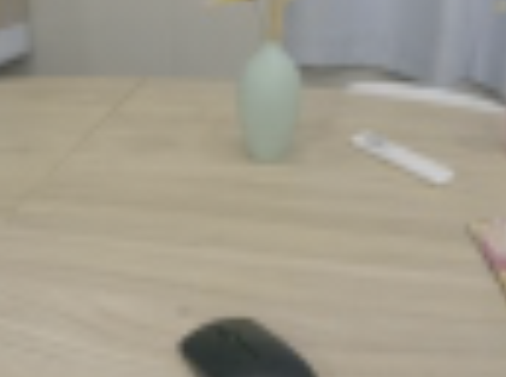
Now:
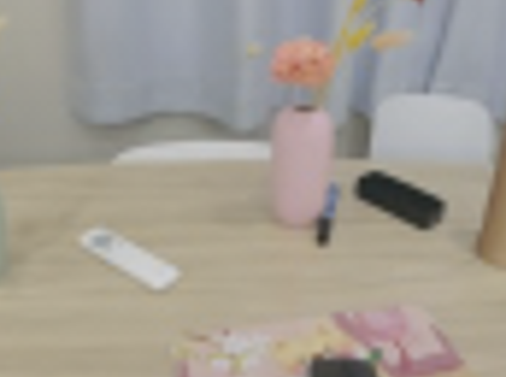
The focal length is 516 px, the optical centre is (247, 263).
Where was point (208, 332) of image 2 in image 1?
[491, 219]
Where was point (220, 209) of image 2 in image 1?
[460, 138]
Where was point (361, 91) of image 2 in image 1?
out of view
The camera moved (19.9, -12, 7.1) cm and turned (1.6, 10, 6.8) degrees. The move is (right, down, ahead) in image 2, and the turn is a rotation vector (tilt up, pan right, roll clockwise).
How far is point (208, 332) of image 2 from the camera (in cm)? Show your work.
In image 1: (491, 219)
Lens distortion: too large to triangulate
Depth by eye ≈ 47.6 cm
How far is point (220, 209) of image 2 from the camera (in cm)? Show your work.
In image 1: (460, 138)
Lens distortion: too large to triangulate
Depth by eye ≈ 67.4 cm
